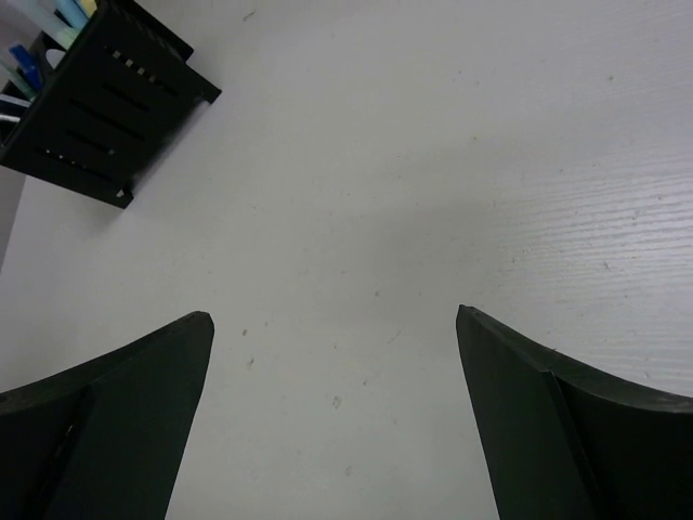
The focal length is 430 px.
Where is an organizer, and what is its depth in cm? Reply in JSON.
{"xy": [121, 91], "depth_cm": 41.2}
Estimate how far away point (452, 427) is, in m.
0.262
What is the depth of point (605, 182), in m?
0.250
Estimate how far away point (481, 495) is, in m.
0.245
